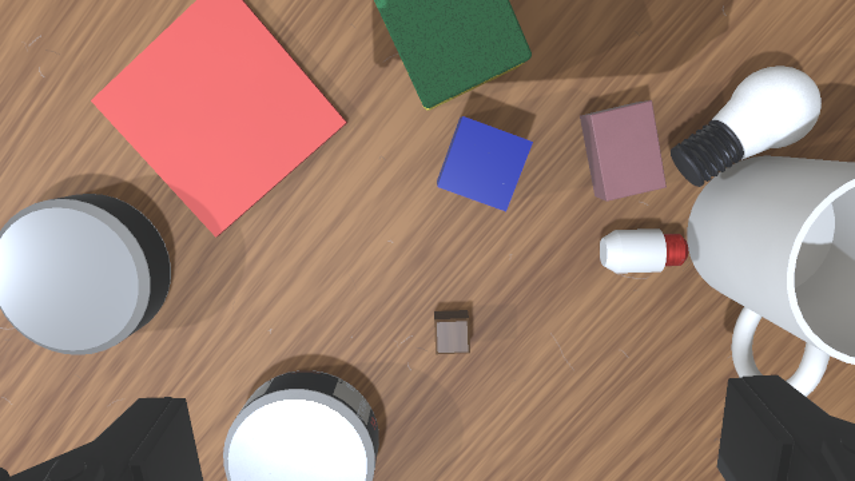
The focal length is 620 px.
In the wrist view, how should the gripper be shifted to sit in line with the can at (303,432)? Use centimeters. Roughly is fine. Left: 8 cm, then down: 14 cm
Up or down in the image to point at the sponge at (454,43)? Up
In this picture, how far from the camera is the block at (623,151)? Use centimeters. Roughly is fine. 32 cm
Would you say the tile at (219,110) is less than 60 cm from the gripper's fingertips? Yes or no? Yes
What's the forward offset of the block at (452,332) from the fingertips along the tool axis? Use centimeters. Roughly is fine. 22 cm
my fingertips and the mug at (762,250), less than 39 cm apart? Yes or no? Yes
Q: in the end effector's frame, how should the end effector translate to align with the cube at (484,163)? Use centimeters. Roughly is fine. Right: 2 cm, then up: 0 cm
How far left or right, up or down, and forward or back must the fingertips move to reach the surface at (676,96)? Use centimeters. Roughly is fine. Right: 13 cm, then up: 3 cm, then forward: 25 cm
